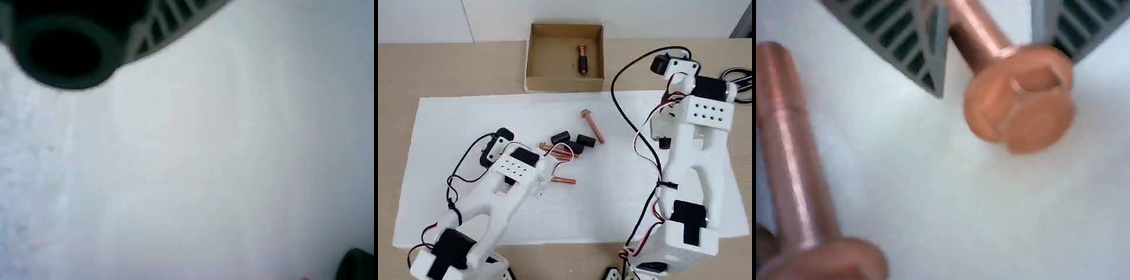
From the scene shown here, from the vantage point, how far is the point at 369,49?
0.667 feet

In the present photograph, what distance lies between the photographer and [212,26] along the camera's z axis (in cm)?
20.1
